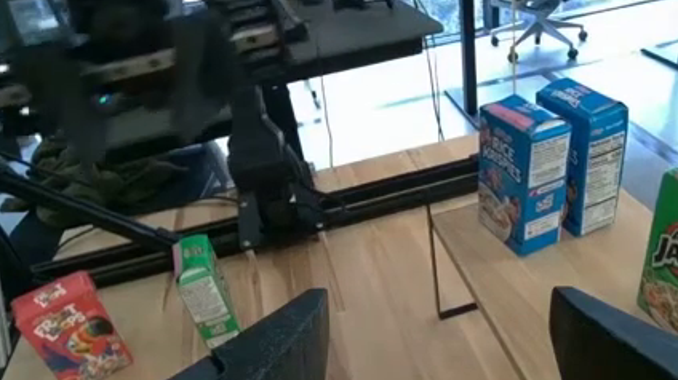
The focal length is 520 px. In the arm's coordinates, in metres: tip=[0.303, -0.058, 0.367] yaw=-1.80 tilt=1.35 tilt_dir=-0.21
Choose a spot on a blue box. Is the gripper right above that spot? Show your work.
Blue box: at (595, 114)
Going straight down, the gripper lands: below the image
Gap right in the image ≈ 0.137 m
Gap up in the image ≈ 0.306 m
Image right, in the arm's axes = (cos(yaw), sin(yaw)) = (cos(-1.80), sin(-1.80)) = (-0.227, -0.974)
Image up, in the arm's axes = (-sin(yaw), cos(yaw)) = (0.974, -0.227)
Move = gap right × image right + gap up × image up = 0.137 × (-0.227, -0.974) + 0.306 × (0.974, -0.227) = (0.267, -0.203) m
Target = tip + move = (0.303, -0.058) + (0.267, -0.203) = (0.570, -0.261) m
Distance to move = √(0.267² + (-0.203)²) = 0.335 m
Lined up (within 0.02 m)? 0.335 ≥ 0.02, so no
